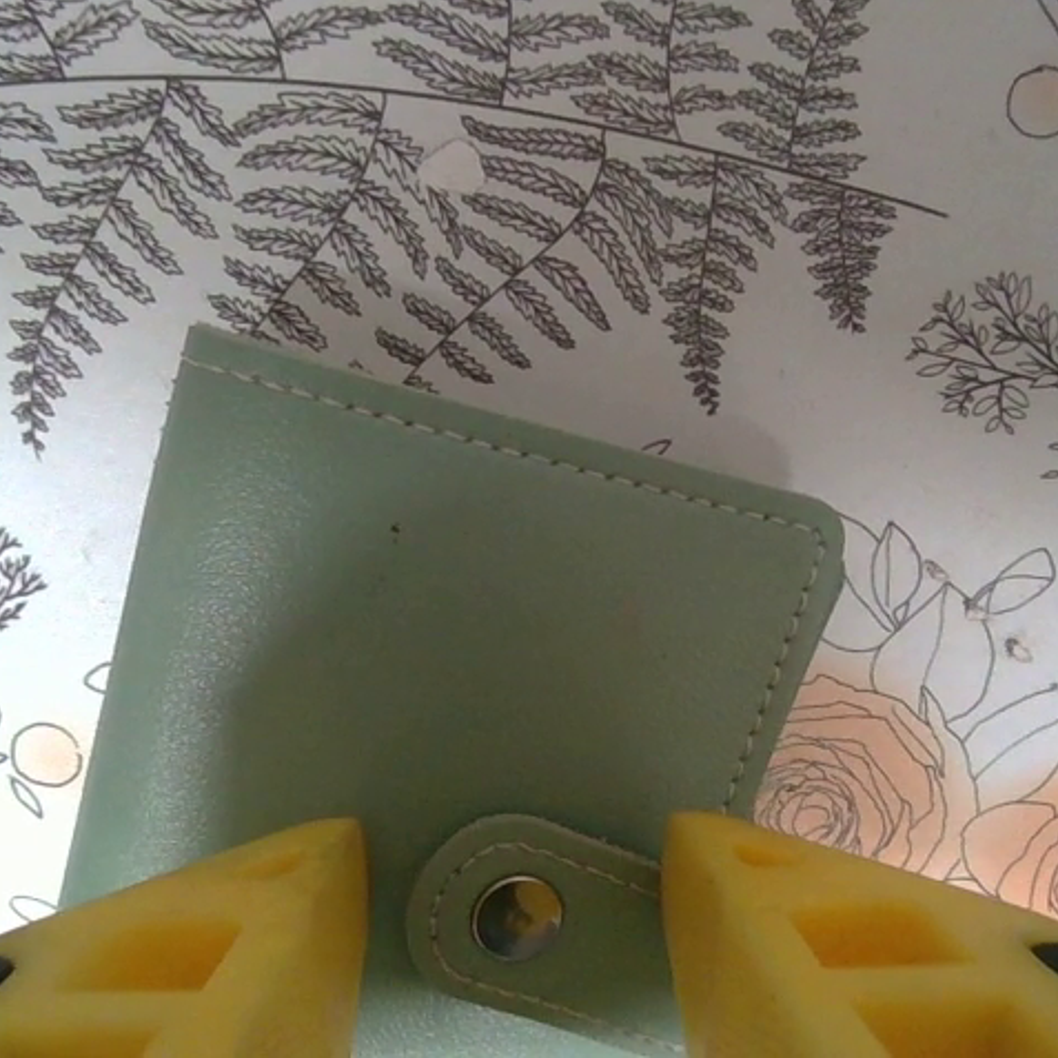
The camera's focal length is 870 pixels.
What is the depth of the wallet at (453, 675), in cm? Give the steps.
Physical span ≈ 6.4 cm
Edge pixels: (362, 999), (525, 422)
Span in pixels = sqrt((525 - 362)^2 + (999 - 422)^2) = 600 px
Distance from the camera = focal length * physical span / span in pixels = 870 * 6.4 / 600 = 9.3 cm
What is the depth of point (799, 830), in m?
0.113
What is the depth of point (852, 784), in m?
0.112
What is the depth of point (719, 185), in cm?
9.9
